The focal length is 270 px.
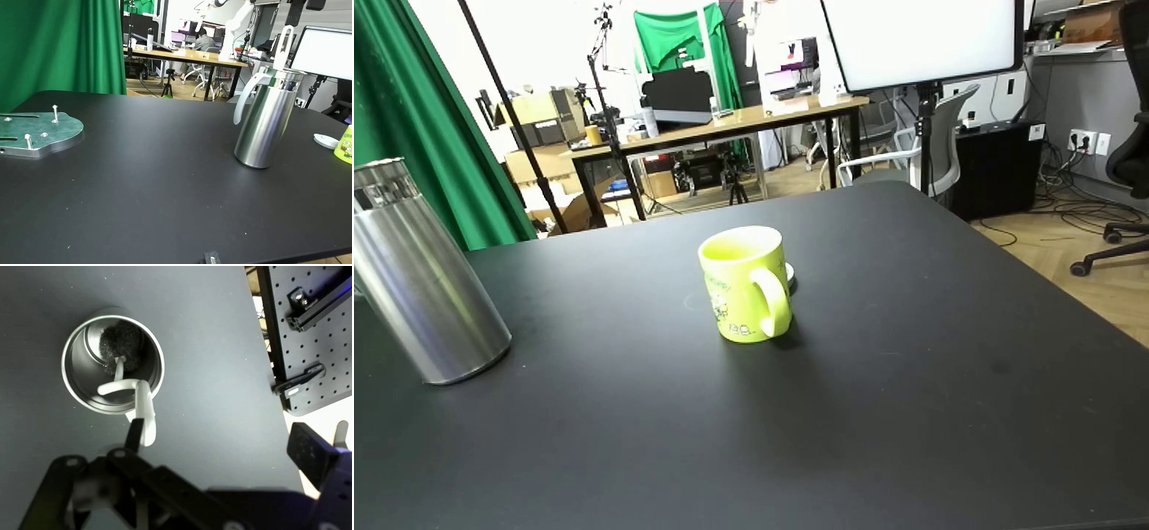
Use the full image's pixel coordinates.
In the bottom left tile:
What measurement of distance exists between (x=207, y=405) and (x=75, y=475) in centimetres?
42.6

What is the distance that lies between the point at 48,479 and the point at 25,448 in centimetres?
43.4

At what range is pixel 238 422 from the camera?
0.539 metres

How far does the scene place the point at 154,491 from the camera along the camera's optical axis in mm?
85

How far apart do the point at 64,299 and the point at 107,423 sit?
0.706 feet

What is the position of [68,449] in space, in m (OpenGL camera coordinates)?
(-0.196, -0.093, -0.482)

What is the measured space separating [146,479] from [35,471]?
0.476m

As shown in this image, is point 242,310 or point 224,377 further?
point 224,377

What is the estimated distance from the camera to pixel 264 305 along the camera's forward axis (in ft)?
1.628

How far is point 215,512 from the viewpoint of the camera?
0.244 ft

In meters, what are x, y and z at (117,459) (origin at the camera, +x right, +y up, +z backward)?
(-0.024, -0.025, -0.110)

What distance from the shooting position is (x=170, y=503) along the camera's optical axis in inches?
3.15

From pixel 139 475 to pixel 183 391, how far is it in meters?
0.402

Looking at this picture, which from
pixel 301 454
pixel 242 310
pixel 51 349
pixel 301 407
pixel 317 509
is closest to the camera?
pixel 317 509

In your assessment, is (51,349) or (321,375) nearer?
(51,349)

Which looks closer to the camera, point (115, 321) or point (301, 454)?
point (301, 454)

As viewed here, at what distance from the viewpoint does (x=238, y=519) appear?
0.072 metres

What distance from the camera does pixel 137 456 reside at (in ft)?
0.373

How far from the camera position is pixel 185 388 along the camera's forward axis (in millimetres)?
492

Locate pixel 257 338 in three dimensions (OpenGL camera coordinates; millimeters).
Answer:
(147, 107, -491)

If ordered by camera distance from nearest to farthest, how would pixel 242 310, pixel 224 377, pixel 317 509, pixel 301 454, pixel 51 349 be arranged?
pixel 317 509 < pixel 301 454 < pixel 51 349 < pixel 242 310 < pixel 224 377

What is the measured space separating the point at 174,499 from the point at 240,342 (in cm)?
44.1

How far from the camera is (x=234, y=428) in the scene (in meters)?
0.542
